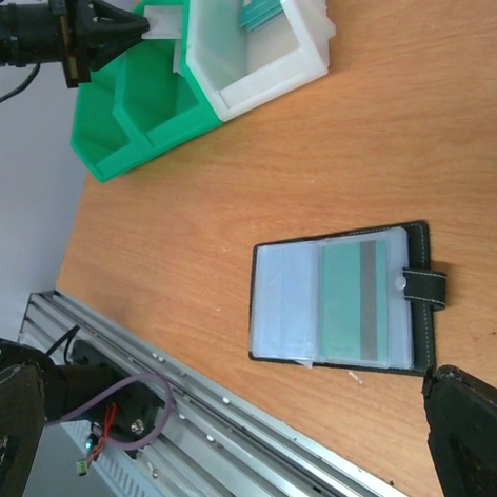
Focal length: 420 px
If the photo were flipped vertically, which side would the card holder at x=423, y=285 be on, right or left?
Right.
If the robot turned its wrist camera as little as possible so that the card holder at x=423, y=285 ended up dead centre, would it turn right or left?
Right.
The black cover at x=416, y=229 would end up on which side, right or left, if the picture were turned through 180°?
Left.
